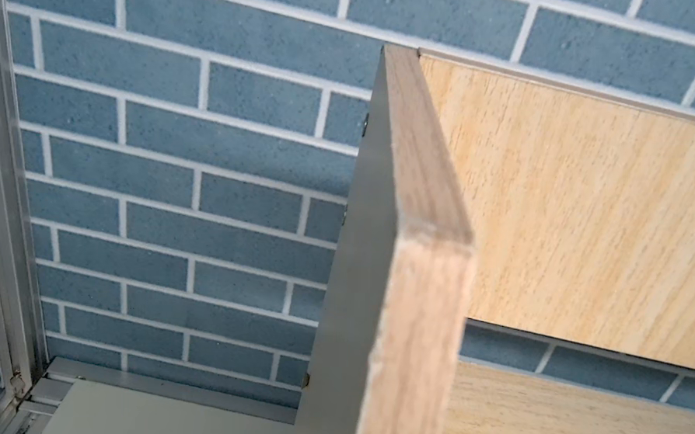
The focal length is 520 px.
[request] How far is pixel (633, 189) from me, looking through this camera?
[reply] approx. 0.188 m
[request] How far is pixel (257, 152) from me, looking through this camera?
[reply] approx. 0.424 m
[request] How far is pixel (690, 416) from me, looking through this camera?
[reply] approx. 0.250 m
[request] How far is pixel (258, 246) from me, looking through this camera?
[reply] approx. 0.461 m
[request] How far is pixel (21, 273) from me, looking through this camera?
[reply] approx. 0.461 m
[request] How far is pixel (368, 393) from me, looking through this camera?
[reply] approx. 0.062 m
